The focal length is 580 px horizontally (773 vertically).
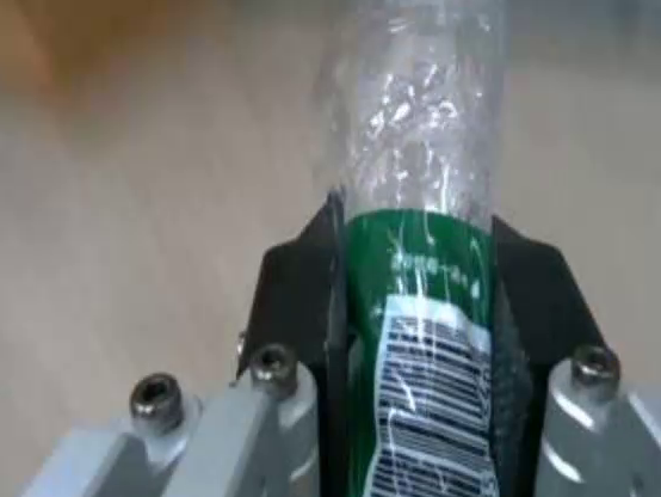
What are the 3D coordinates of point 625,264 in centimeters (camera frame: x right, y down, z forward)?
(16.4, 0.7, 31.5)

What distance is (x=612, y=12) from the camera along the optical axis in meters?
0.46

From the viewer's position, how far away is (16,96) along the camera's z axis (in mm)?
401

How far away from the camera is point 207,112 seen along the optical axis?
388mm

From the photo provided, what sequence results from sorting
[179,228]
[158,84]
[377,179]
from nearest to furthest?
[377,179], [179,228], [158,84]

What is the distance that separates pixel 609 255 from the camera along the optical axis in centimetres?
31.8

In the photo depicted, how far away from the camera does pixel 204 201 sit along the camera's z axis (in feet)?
1.13

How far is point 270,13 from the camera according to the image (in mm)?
454

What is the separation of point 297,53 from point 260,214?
0.13 metres

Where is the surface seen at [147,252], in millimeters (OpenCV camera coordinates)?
(-99, 2, 322)

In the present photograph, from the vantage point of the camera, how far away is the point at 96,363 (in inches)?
11.20

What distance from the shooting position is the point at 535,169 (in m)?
0.36

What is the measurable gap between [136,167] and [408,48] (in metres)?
0.27

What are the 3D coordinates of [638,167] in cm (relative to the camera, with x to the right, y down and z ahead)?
(19.3, -3.8, 35.6)

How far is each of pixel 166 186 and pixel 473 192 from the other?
0.886ft

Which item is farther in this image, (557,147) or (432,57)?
(557,147)

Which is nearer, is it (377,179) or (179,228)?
(377,179)

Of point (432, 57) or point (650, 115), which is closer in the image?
point (432, 57)

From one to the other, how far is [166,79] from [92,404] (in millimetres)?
197

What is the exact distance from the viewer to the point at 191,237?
328 millimetres

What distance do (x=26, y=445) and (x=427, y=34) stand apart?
22.9 cm

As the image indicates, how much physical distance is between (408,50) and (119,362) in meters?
0.21

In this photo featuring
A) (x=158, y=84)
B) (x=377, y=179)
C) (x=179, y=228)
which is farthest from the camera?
(x=158, y=84)
